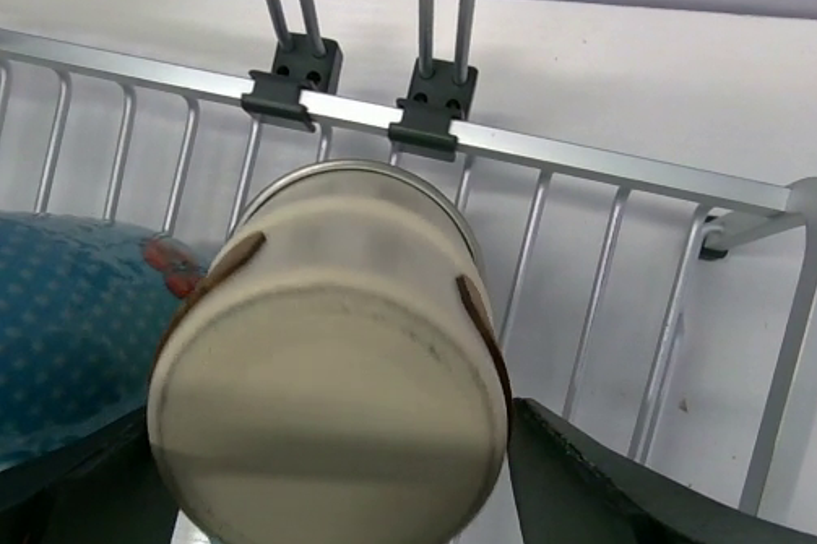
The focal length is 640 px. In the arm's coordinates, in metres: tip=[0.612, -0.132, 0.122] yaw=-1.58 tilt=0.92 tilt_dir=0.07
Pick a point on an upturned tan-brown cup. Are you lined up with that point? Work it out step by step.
Upturned tan-brown cup: at (328, 413)
Spot straight below the gripper: (349, 409)
Gap right in the image: about 0.003 m
Gap up in the image: about 0.004 m
Image right, in the arm's axes = (cos(yaw), sin(yaw)) = (cos(-1.58), sin(-1.58)) = (-0.009, -1.000)
Image up, in the arm's axes = (-sin(yaw), cos(yaw)) = (1.000, -0.009)
Move = gap right * image right + gap up * image up = 0.003 * (-0.009, -1.000) + 0.004 * (1.000, -0.009) = (0.004, -0.003) m
Goal = tip + move = (0.612, -0.132) + (0.004, -0.003) = (0.616, -0.135) m
Length of the move = sqrt(0.004^2 + (-0.003)^2) = 0.005 m
Lined up (within 0.02 m)? 0.005 < 0.02, so yes
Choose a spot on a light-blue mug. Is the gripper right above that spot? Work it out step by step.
Light-blue mug: at (4, 338)
Spot straight below the gripper: (349, 409)
Gap right in the image: about -0.061 m
Gap up in the image: about 0.015 m
Image right, in the arm's axes = (cos(yaw), sin(yaw)) = (cos(-1.58), sin(-1.58)) = (-0.009, -1.000)
Image up, in the arm's axes = (-sin(yaw), cos(yaw)) = (1.000, -0.009)
Move = gap right * image right + gap up * image up = -0.061 * (-0.009, -1.000) + 0.015 * (1.000, -0.009) = (0.016, 0.061) m
Goal = tip + move = (0.612, -0.132) + (0.016, 0.061) = (0.628, -0.071) m
Length of the move = sqrt(0.016^2 + 0.061^2) = 0.063 m
Lined up (within 0.02 m)? 0.063 >= 0.02, so no
